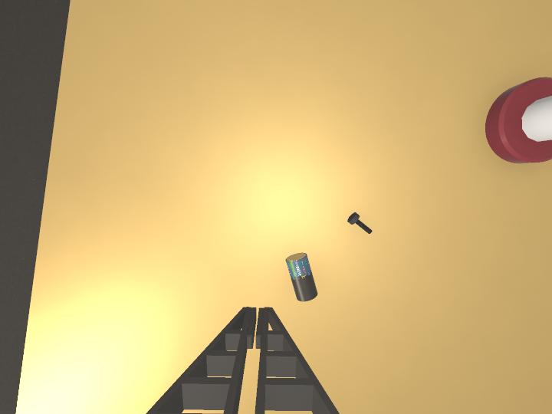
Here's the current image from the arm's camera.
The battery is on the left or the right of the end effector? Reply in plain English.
In this image, the battery sits on the gripper's right.
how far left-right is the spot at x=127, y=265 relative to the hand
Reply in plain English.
The left-right offset of the spot at x=127, y=265 with respect to the end effector is 17.6 cm to the left.
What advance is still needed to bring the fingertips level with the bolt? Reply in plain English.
Depth-wise, along the approach, the bolt lies in front of the fingers by 18.6 cm.
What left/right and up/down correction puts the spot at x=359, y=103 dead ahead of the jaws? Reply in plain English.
To line the gripper up with the spot at x=359, y=103, it should move 10.3 cm to the right and 12.6 cm up.
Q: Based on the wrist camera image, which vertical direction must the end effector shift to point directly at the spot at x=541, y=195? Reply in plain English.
For pointing at the spot at x=541, y=195, the required shift in the wrist image is up.
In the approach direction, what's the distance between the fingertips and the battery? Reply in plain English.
The battery lies ahead of the gripper tips, along the gripper axis, by 16.6 cm.
